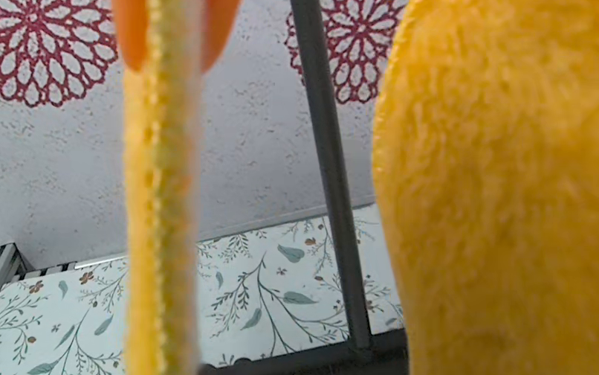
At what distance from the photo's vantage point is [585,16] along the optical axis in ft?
0.357

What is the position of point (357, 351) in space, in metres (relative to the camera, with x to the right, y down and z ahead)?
(0.036, 0.111, 0.416)

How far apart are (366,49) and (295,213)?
21.8cm

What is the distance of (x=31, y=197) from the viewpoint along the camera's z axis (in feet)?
1.981

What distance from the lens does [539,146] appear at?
12.4cm

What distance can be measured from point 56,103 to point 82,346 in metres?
0.263

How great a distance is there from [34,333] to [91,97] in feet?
0.831

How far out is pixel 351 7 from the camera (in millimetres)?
574

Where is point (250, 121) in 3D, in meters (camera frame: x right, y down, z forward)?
(-0.063, -0.077, 0.615)

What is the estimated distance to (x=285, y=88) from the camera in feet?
1.981

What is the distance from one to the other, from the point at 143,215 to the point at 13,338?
53.4 centimetres

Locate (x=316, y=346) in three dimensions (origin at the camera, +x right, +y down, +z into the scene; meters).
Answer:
(0.008, 0.121, 0.456)

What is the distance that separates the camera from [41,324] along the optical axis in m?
0.505

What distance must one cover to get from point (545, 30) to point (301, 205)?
578mm

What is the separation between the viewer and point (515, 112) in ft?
0.404

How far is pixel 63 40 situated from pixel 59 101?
2.87 inches

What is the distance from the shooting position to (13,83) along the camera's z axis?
52.7 cm

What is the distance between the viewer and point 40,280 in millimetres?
563
